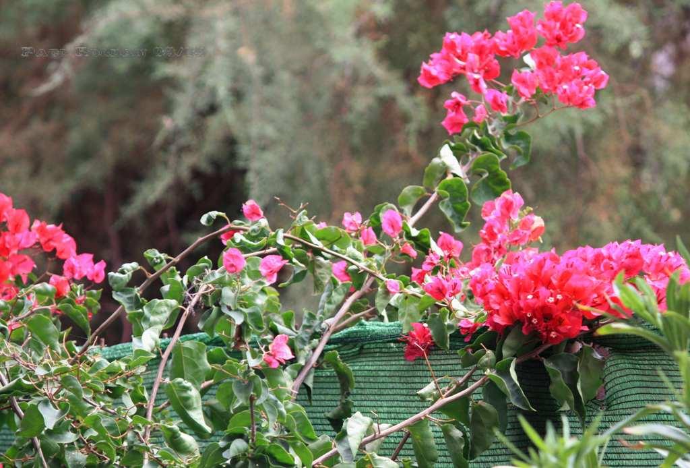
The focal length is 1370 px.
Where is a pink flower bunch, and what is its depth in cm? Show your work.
Pixel: (505, 228)
Opposite edges: (472, 265), (523, 201)
Size in pixels = √((523 - 472)² + (265 - 201)²) = 82 px
Actual size ≈ 11.5 cm
Distance from the camera = focal length · actual size / size in pixels = 1370 · 11.5 / 82 = 192.1 cm
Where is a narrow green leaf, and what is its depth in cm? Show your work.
Pixel: (188, 406)
Opposite edges: (172, 379), (206, 436)
Size in pixels = √((206 - 172)² + (436 - 379)²) = 66 px
Actual size ≈ 8.1 cm
Distance from the camera = focal length · actual size / size in pixels = 1370 · 8.1 / 66 = 168.1 cm
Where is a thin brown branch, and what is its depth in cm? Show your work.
Pixel: (151, 280)
Opposite edges: (72, 359), (230, 224)
Size in pixels = √((230 - 72)² + (359 - 224)²) = 208 px
Actual size ≈ 29.0 cm
Distance from the camera = focal length · actual size / size in pixels = 1370 · 29.0 / 208 = 191.0 cm
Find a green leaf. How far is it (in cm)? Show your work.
Pixel: (343, 387)
Opposite edges: (336, 351), (340, 429)
Size in pixels = √((340 - 336)² + (429 - 351)²) = 78 px
Actual size ≈ 10.7 cm
Distance from the camera = focal length · actual size / size in pixels = 1370 · 10.7 / 78 = 187.9 cm
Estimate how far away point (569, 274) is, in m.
1.654
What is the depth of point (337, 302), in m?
1.932
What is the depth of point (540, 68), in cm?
202.3
